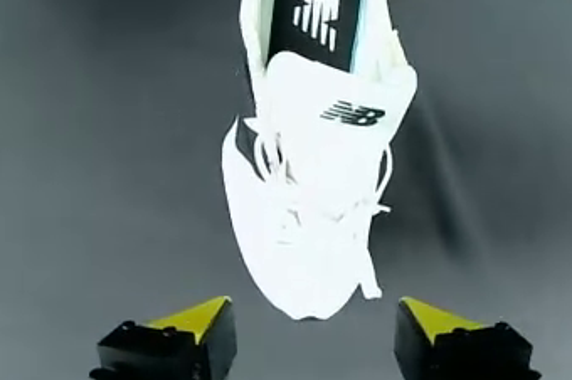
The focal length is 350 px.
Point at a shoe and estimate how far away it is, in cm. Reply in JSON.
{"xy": [333, 84], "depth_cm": 16.0}
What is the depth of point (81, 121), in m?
0.250
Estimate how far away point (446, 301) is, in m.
0.311
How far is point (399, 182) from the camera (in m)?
0.286
